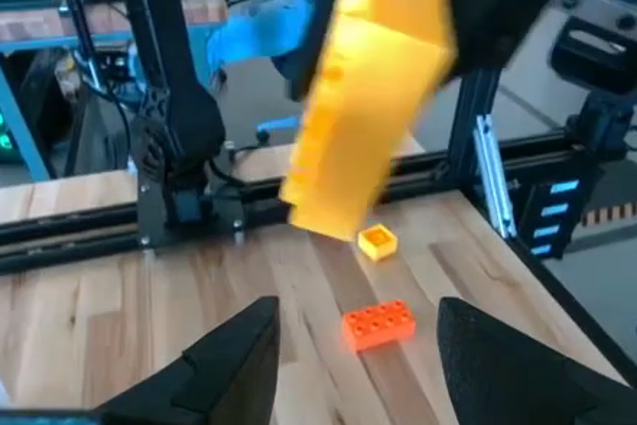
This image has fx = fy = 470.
Prompt: In a depth map from this camera where larger values mean farther, would the yellow block seen at <367, 127> have a smaller value than the small orange studded plastic brick seen at <376, 324>?
Response: Yes

Prompt: If the two were slid sideways, each keeping its distance from the camera, until they overlapped in the picture, which of the yellow block seen at <367, 127> or the small orange studded plastic brick seen at <376, 324> would be partly hidden?
Response: The small orange studded plastic brick

